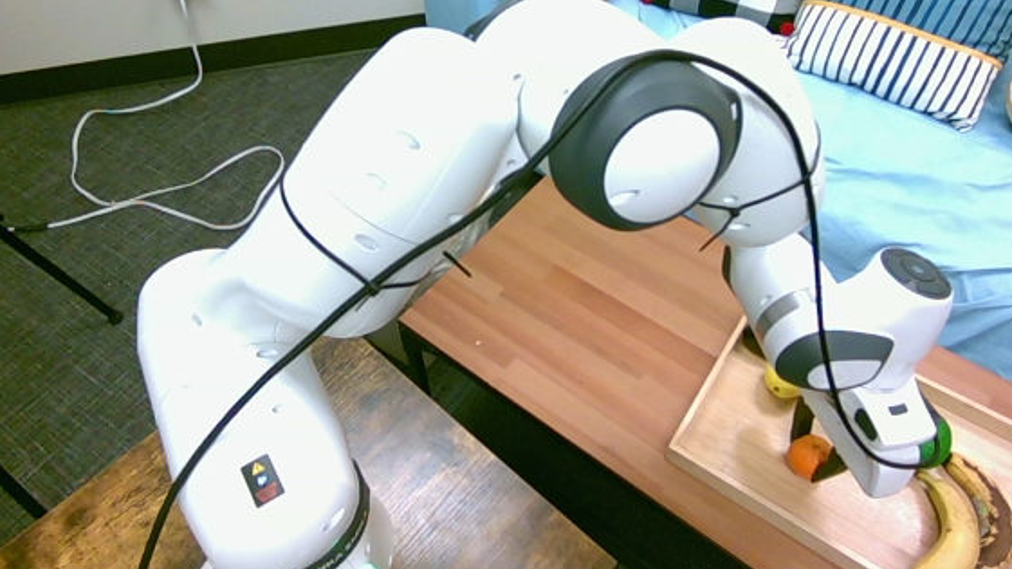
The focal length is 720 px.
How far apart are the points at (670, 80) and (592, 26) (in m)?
0.069
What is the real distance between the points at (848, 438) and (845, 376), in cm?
15.8
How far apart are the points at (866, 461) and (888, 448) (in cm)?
4.5
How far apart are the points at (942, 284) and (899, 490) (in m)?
0.241
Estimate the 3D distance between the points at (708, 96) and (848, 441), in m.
0.568
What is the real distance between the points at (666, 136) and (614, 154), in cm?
2.9
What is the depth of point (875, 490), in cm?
74.2
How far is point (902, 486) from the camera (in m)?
0.739
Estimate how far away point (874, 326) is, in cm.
65.9
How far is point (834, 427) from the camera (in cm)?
80.8
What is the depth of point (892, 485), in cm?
73.3
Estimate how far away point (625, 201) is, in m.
0.392
